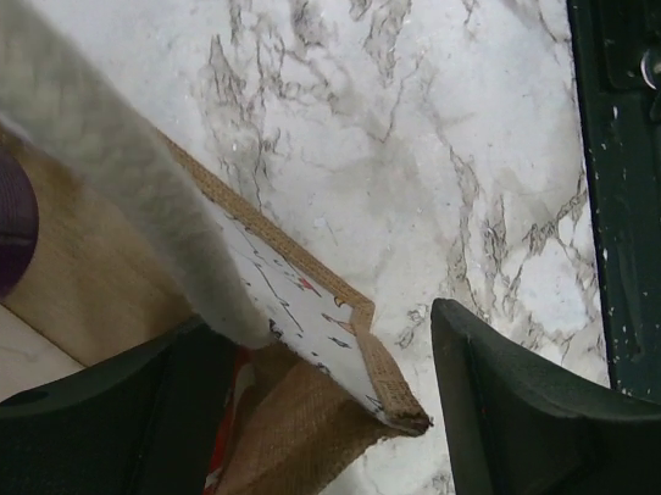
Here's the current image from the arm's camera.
Q1. As seen in the photo, which lies farther from the camera: the point at (x=660, y=127) or the point at (x=506, y=387)?
[a] the point at (x=506, y=387) [b] the point at (x=660, y=127)
A1. b

Q2. Distance from the point at (x=492, y=356) to the point at (x=73, y=394)?
[a] 4.7 inches [b] 3.0 inches [c] 7.4 inches
A2. b

Q3. From where the camera sits, does the point at (x=535, y=377) lie nearer than the point at (x=12, y=383)?
[a] No [b] Yes
A3. b

Q4. What's the depth to the point at (x=492, y=356)?
[a] 6.8 inches [b] 3.7 inches
A4. b

Q5. Find the distance between the point at (x=73, y=394) and the camera.
[a] 4.7 inches [b] 7.4 inches [c] 3.1 inches [d] 11.4 inches
A5. c

Q6. Let me know the depth of the point at (x=195, y=22).
[a] 10.7 inches [b] 5.7 inches
A6. a

Q7. The point at (x=195, y=22) and the point at (x=660, y=127): distance?
[a] 11.1 inches [b] 22.9 inches
A7. a

Q8. How far off is the point at (x=12, y=383) from the point at (x=506, y=387)?
[a] 33.2 inches [b] 9.5 inches [c] 21.9 inches [d] 14.4 inches
A8. b

